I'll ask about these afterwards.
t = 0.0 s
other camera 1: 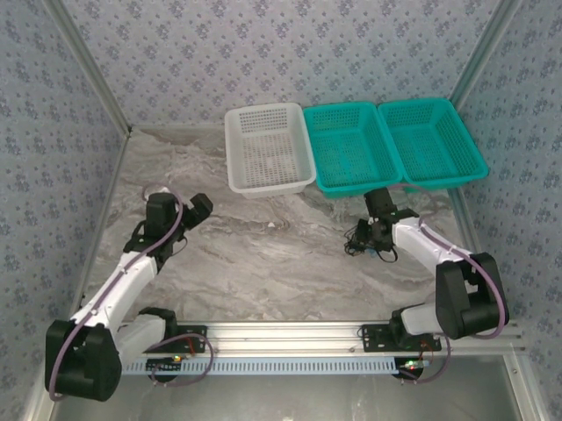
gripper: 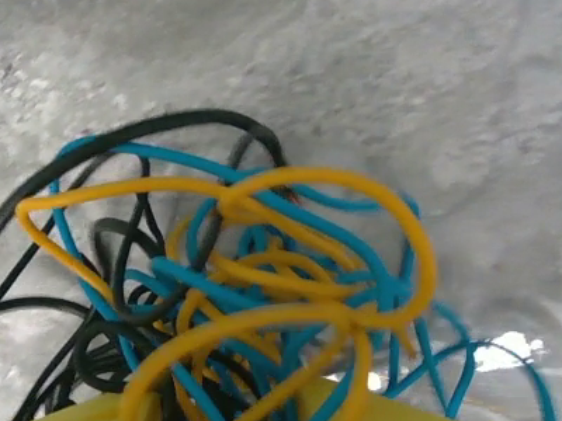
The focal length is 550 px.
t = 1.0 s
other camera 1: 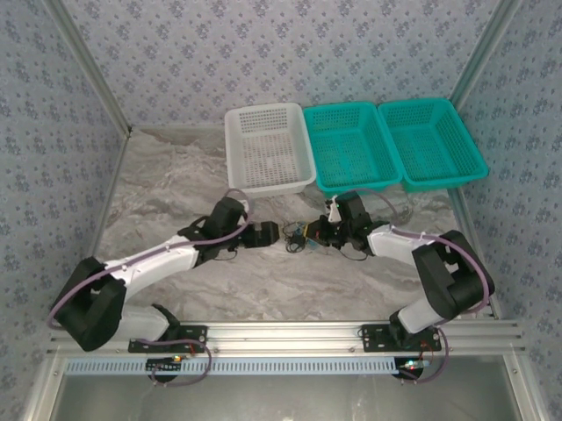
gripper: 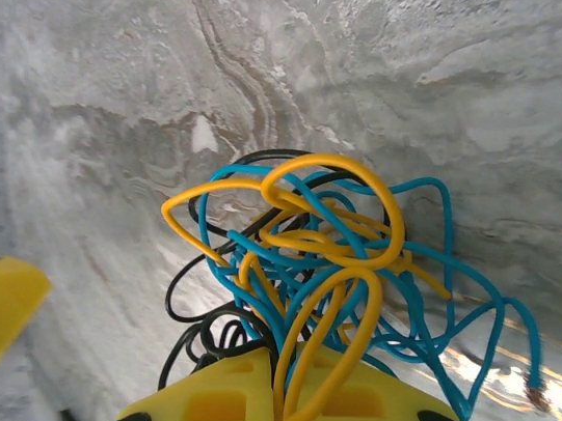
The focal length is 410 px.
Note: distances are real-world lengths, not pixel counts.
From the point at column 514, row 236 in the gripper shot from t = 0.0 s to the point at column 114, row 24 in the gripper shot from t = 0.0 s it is nine centimetres.
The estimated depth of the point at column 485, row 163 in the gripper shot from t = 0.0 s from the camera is eleven centimetres.
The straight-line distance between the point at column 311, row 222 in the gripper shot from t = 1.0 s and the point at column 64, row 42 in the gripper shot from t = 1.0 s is thirty-one centimetres.
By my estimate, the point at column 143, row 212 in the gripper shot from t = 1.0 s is twenty-five centimetres from the camera.
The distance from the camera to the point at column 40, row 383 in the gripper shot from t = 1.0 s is fifty-nine centimetres.
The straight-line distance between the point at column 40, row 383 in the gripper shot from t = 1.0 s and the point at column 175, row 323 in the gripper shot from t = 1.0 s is fifty centimetres.
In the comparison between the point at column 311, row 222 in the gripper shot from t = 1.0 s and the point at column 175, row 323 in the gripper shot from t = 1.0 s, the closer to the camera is the point at column 311, row 222 in the gripper shot from t = 1.0 s.
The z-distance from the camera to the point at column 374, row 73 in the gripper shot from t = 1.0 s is twelve centimetres.
